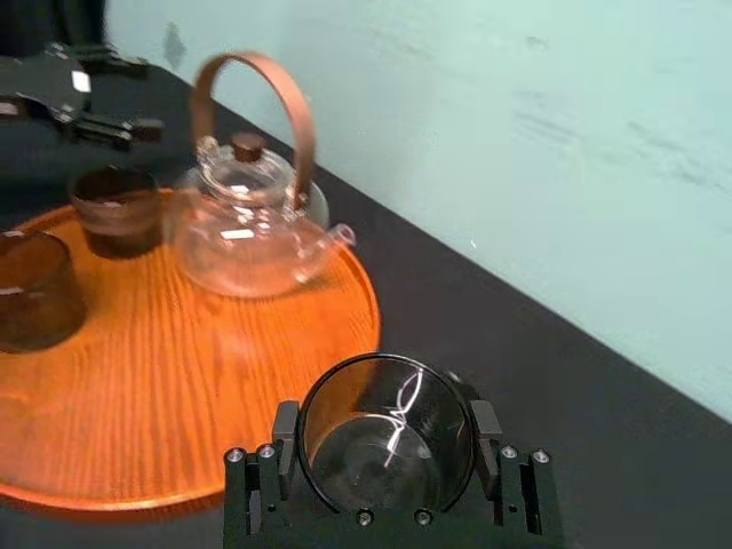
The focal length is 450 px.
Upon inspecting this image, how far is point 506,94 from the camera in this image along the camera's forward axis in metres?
0.412

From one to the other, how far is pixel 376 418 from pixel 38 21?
108.3cm

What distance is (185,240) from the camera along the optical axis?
36.8cm

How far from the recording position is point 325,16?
522 mm

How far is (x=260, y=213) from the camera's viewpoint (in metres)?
0.356

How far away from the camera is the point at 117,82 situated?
733 millimetres

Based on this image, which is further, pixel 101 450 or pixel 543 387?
pixel 543 387

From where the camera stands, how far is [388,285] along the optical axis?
1.461 ft

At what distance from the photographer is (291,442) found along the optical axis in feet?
0.530

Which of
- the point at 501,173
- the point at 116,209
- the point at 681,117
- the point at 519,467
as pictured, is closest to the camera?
the point at 519,467

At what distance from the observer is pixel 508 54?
397 millimetres

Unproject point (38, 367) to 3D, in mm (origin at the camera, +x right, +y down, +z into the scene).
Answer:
(-228, 60, 308)

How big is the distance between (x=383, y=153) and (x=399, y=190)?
1.87 inches

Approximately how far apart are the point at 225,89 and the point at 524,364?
2.047 feet

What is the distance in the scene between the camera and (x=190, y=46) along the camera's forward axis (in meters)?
0.744

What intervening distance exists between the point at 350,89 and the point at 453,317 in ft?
0.999

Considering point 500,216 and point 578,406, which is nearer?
point 578,406

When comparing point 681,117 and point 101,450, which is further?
point 681,117

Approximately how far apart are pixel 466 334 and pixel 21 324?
0.340 metres

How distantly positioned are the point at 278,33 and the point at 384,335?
442mm

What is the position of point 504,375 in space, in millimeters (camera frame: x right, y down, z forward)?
(115, 80, 380)

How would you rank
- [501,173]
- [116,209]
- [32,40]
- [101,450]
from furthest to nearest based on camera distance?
[32,40] > [501,173] > [116,209] > [101,450]

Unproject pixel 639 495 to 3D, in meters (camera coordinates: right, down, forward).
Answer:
(0.191, 0.151, 0.314)
